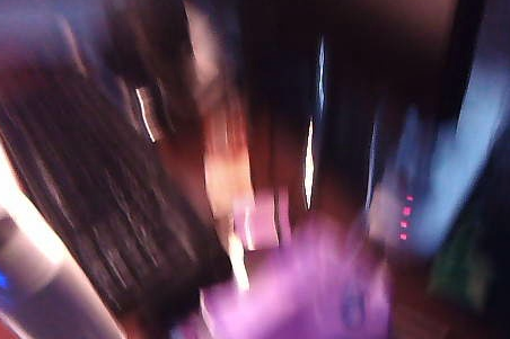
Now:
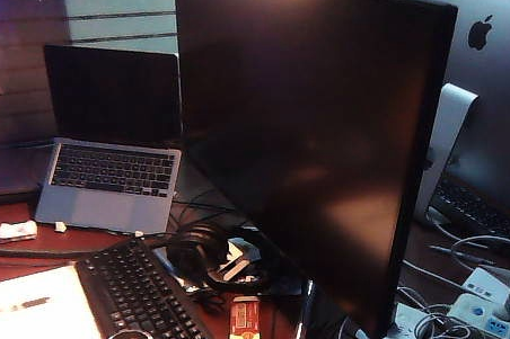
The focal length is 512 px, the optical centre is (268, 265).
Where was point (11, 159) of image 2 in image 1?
out of view
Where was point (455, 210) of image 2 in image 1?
out of view
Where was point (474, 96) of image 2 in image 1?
out of view
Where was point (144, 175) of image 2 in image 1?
out of view
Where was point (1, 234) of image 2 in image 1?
out of view
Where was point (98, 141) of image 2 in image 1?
out of view
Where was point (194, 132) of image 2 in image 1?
out of view
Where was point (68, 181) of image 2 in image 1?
out of view
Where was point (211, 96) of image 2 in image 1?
out of view
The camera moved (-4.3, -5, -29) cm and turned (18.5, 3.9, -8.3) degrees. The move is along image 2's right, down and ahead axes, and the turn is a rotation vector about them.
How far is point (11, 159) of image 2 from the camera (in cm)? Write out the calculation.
In image 1: out of view, so can't triangulate
Depth by eye ≈ 139.8 cm
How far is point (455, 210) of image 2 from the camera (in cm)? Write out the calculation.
In image 1: out of view, so can't triangulate
Depth by eye ≈ 124.6 cm
